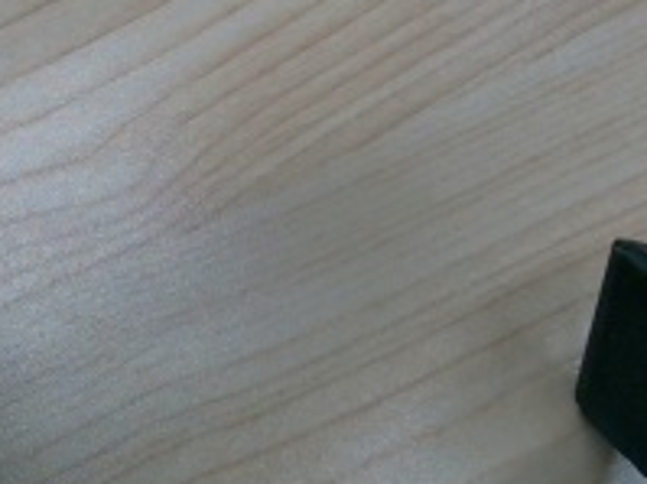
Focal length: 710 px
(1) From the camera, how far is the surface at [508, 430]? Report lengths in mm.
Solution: approximately 105 millimeters
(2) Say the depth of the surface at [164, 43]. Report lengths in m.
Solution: approximately 0.122 meters
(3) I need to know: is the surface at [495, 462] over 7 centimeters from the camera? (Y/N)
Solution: Y
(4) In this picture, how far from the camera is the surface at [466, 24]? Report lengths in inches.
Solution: approximately 5.3 inches
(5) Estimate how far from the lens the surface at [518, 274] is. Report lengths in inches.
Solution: approximately 4.5 inches
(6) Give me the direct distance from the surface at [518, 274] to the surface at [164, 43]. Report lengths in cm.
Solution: approximately 7.0 centimeters
